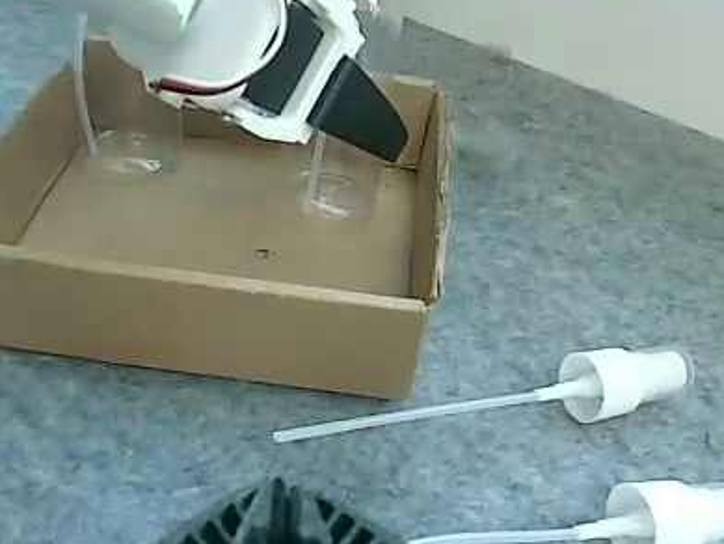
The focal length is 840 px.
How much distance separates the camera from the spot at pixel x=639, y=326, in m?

0.31

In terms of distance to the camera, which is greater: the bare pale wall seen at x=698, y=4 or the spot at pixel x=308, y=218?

bare pale wall seen at x=698, y=4

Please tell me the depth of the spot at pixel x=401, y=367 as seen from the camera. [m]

0.26

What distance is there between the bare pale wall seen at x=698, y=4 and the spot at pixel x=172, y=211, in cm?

27

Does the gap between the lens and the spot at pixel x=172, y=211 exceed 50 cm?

Nope.

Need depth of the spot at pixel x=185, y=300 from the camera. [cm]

25

